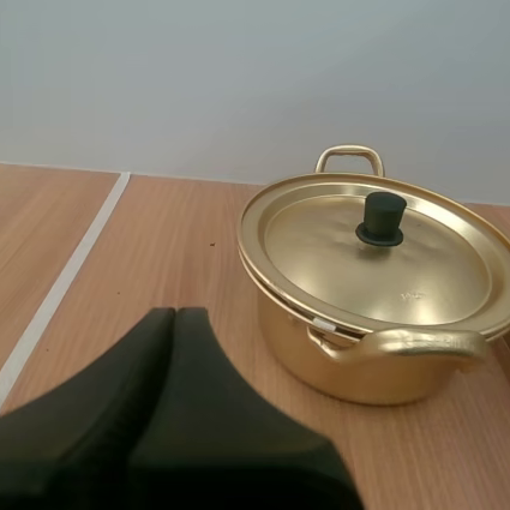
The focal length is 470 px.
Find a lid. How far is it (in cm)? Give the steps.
Location: (366, 252)
Endpoints: (265, 189), (500, 333)
Size in pixels = sqrt((500 - 265)^2 + (333 - 189)^2) = 276 px
Real size: about 16.7 cm
Depth = focal length * real size / size in pixels = 470 * 16.7 / 276 = 28.4 cm
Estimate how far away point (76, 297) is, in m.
0.33
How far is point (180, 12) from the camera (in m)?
0.41
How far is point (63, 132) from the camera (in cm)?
48.4
